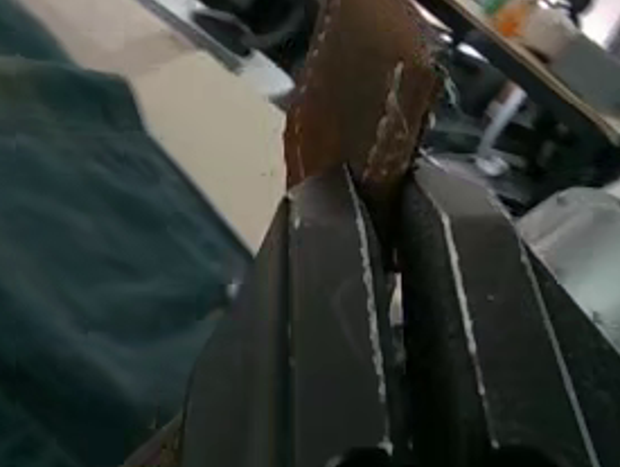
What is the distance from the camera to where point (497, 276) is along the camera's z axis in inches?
2.90

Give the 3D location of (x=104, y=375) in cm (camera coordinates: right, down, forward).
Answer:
(-7.0, 4.8, 31.0)

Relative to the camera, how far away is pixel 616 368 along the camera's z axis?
7.0 centimetres

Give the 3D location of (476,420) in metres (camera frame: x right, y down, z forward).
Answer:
(0.012, 0.013, 0.063)

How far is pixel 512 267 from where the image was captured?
0.075 meters

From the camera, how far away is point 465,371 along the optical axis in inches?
2.61

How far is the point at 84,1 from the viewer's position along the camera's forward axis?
25.38 inches

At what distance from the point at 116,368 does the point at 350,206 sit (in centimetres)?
25.7

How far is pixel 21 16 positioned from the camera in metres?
0.543

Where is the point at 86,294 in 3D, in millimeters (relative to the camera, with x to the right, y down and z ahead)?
(-91, 25, 369)

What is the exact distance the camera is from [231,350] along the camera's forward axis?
7.0 cm

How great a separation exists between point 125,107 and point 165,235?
108mm

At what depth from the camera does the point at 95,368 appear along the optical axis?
311 millimetres

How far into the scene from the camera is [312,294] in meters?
0.072
